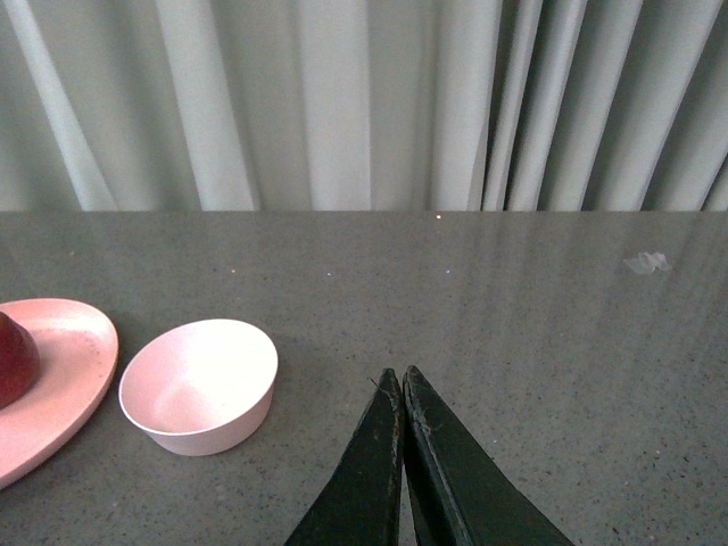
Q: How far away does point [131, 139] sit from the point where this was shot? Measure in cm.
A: 65.4 cm.
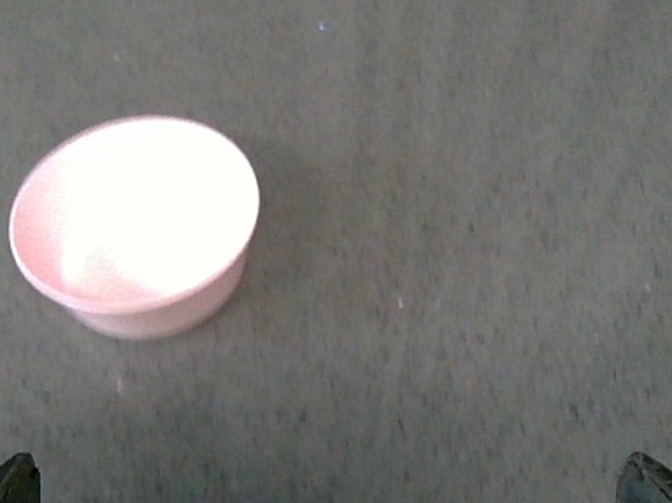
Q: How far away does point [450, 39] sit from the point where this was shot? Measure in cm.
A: 49.4 cm.
